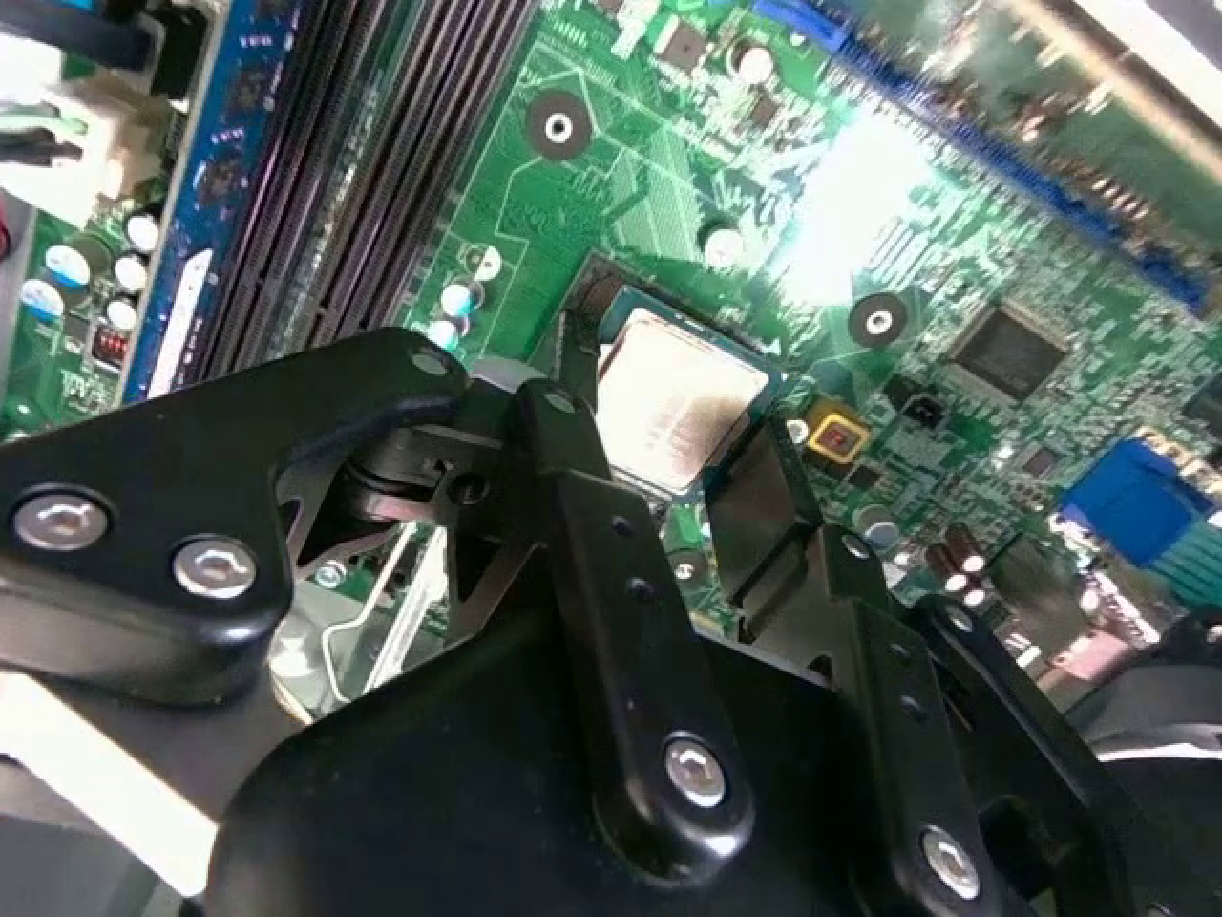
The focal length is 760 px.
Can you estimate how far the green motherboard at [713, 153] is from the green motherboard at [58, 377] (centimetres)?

Approximately 15 cm.

